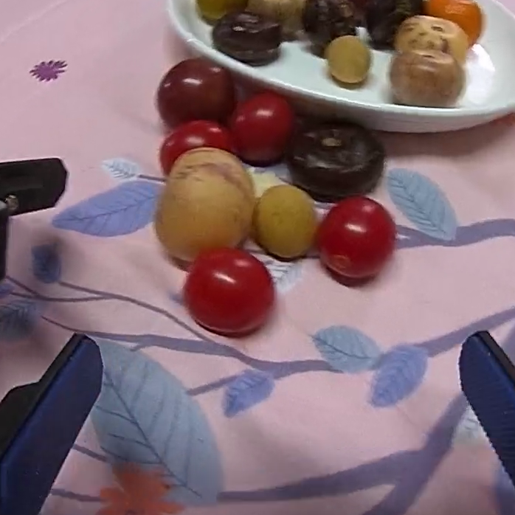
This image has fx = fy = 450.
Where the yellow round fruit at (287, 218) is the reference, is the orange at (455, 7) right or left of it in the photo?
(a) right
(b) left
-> (a)
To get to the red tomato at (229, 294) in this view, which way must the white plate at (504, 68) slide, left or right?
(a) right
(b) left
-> (b)
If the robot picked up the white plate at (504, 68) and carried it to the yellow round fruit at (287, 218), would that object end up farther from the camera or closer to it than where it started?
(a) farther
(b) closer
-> (b)
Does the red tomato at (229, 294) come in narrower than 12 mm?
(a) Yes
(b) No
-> (b)
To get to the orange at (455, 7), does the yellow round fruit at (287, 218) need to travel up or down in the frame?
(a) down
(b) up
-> (b)
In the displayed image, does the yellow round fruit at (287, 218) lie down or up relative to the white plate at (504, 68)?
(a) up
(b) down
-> (b)
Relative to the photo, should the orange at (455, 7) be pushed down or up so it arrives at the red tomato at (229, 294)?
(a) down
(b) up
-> (a)
